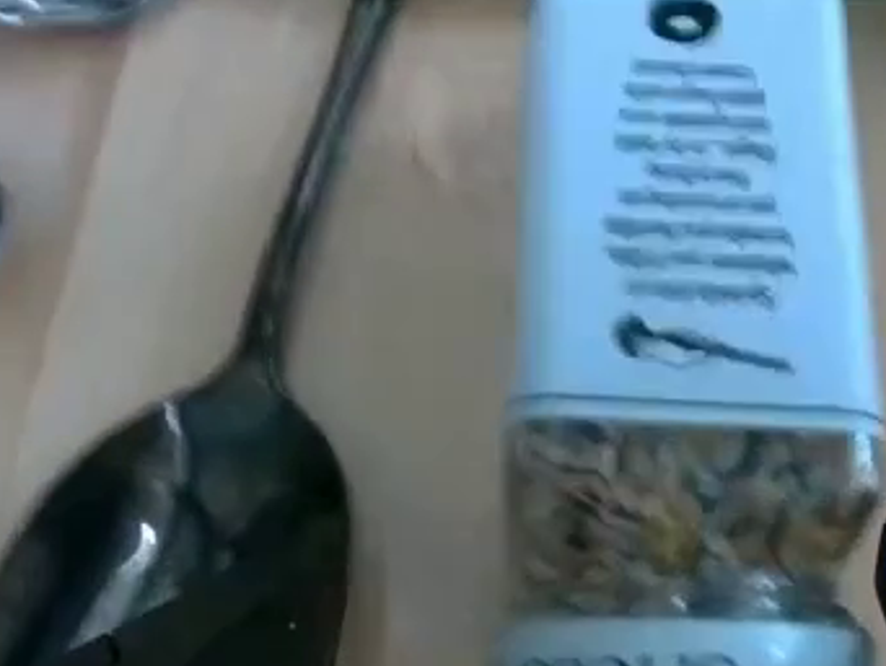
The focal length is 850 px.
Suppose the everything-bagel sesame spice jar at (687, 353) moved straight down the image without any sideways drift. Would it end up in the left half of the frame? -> No
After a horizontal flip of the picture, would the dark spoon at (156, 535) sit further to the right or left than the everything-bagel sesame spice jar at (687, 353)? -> Right
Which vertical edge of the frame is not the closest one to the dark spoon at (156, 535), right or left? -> Right
